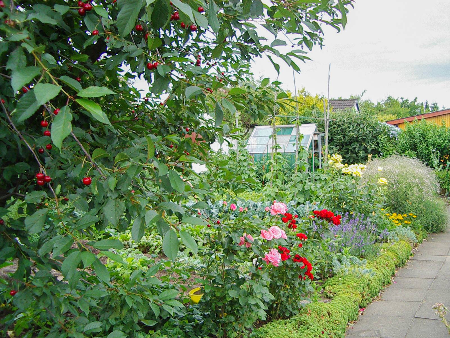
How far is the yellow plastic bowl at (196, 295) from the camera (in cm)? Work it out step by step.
Edge pixels: (196, 287), (196, 303)
Physical span: about 13.9 cm
Span in pixels = 303 - 287 = 16 px
Focal length: about 370 px
Distance from the camera = focal length * physical span / span in pixels = 370 * 13.9 / 16 = 321.4 cm
